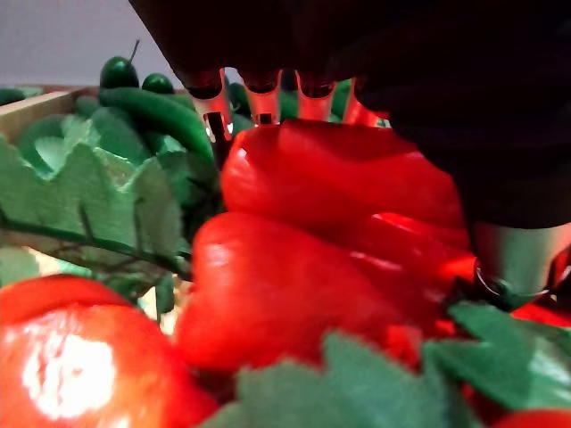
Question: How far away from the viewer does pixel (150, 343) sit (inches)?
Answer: About 2.8 in.

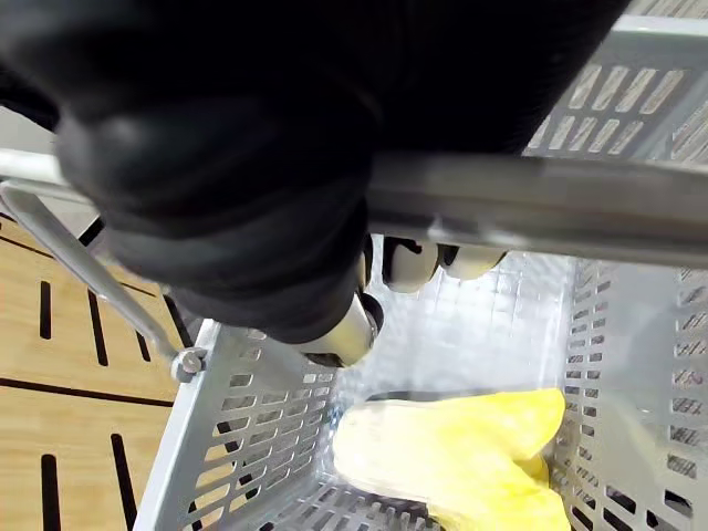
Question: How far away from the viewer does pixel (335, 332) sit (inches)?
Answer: About 3.3 in.

